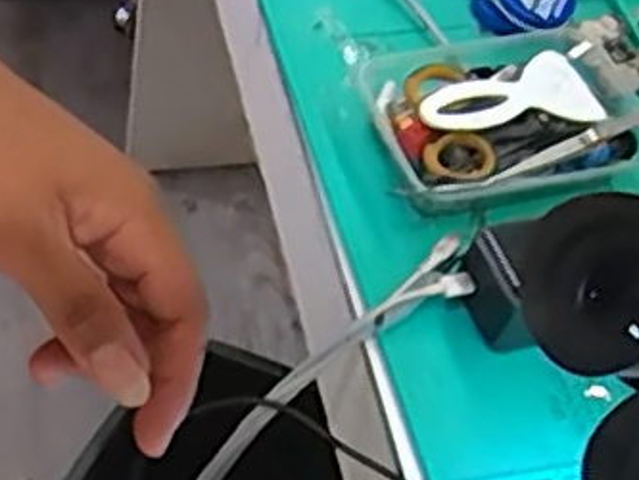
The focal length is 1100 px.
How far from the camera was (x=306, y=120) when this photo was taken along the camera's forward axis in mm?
703

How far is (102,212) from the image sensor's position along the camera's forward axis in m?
0.367

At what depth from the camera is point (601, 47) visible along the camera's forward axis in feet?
2.524

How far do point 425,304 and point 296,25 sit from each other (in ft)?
0.736

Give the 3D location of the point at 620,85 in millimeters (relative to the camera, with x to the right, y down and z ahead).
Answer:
(191, -101, 747)

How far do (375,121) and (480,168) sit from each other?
0.236 ft

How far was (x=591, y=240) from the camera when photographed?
324 mm

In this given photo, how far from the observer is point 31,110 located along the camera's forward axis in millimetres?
371

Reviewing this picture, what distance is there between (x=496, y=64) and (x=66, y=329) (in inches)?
17.13

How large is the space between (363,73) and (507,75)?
87 millimetres

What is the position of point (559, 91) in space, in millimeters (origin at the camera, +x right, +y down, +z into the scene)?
(145, -93, 709)

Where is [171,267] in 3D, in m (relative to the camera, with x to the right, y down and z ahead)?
(-0.051, 0.009, 0.377)

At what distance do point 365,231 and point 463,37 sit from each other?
17.6 cm

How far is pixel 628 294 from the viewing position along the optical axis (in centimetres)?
32.0

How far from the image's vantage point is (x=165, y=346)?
38.3 centimetres

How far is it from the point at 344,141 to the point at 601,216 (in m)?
0.389

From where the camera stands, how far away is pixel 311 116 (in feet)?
2.302

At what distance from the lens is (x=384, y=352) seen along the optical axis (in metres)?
0.623
